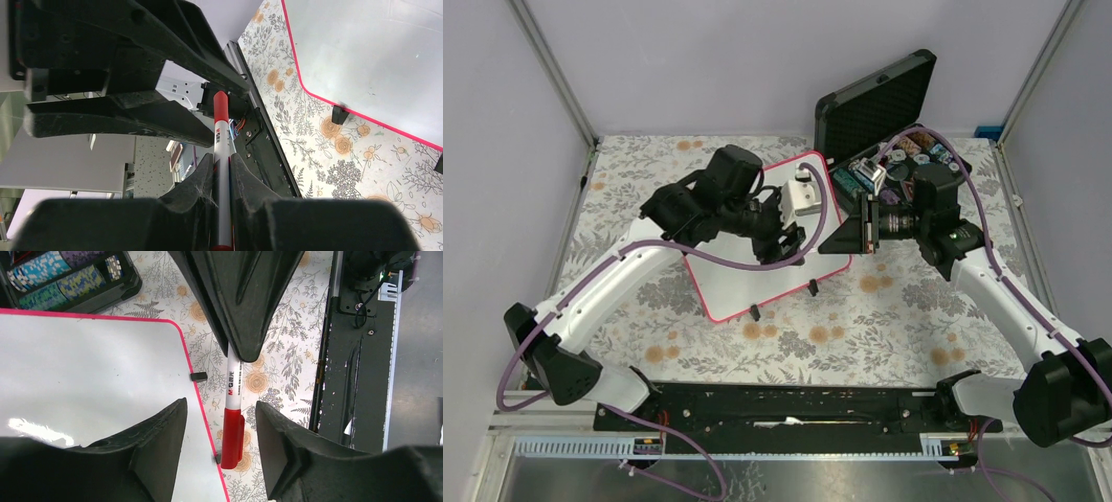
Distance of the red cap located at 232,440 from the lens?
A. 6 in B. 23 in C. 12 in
A
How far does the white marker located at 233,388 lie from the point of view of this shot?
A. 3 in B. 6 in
B
